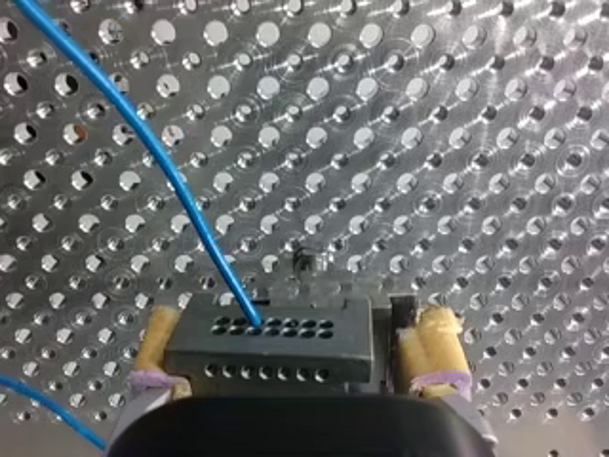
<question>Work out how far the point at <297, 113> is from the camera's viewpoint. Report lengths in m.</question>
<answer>0.240 m</answer>
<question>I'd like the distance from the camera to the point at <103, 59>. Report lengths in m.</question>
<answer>0.227 m</answer>
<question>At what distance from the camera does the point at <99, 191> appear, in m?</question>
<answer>0.249 m</answer>
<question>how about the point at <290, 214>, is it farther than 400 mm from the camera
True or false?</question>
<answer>false</answer>
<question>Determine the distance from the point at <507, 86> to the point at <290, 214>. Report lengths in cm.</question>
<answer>10.5 cm</answer>
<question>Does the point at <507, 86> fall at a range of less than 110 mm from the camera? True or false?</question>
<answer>false</answer>
